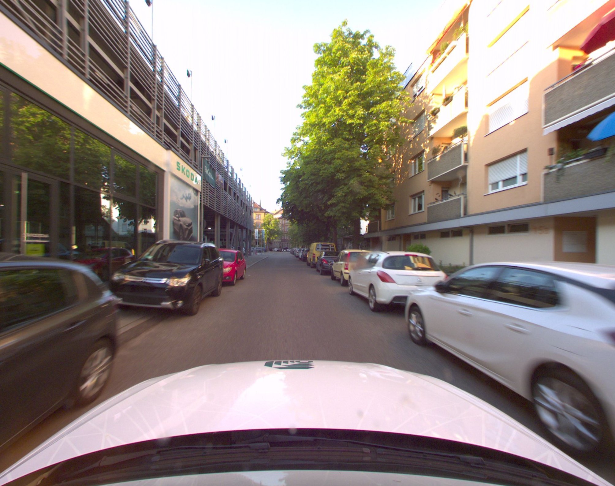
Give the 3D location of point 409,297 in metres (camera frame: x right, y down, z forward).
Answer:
(1.72, 0.92, 5.21)

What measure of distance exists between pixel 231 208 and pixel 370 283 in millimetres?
25316

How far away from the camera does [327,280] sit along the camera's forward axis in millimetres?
14198

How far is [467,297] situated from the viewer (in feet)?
12.3

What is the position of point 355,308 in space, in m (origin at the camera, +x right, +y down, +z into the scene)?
(1.17, 1.62, 7.46)

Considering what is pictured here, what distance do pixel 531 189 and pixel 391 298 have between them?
9.07 m

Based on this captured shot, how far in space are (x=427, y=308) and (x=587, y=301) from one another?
218 cm

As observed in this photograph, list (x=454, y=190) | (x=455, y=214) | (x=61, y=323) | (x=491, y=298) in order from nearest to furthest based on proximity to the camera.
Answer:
1. (x=61, y=323)
2. (x=491, y=298)
3. (x=455, y=214)
4. (x=454, y=190)

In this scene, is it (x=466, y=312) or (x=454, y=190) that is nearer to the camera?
(x=466, y=312)

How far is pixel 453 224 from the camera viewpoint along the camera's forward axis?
16.1m

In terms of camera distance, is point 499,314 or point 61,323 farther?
point 499,314

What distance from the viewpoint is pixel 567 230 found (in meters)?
11.3

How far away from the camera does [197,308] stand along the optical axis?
266 inches

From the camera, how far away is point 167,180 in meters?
13.1

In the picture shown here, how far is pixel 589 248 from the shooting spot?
11324 mm

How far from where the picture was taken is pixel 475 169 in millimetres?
15431

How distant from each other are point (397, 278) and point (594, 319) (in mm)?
4540

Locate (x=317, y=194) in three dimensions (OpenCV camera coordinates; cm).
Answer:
(68, -367, 2283)

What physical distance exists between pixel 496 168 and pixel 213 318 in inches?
560

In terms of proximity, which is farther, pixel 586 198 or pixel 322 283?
pixel 322 283

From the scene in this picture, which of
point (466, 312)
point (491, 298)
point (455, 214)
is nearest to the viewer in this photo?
point (491, 298)

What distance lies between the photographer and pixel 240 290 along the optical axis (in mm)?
10356

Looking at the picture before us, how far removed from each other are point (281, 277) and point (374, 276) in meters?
8.32
